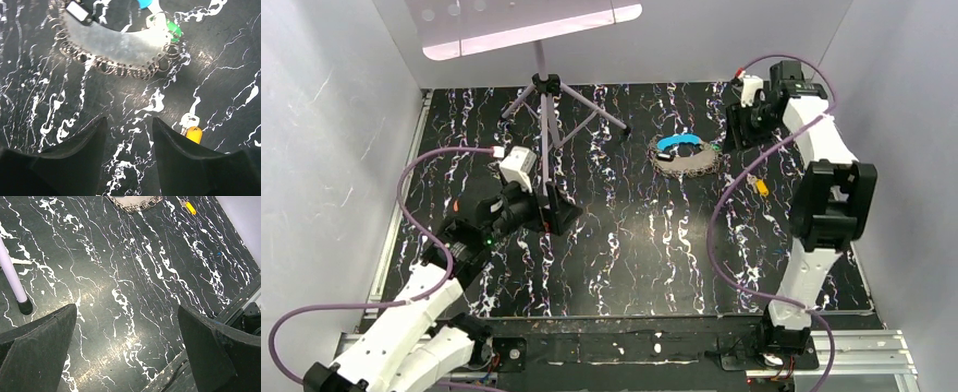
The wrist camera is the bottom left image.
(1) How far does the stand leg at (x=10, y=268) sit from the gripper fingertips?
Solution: 182 mm
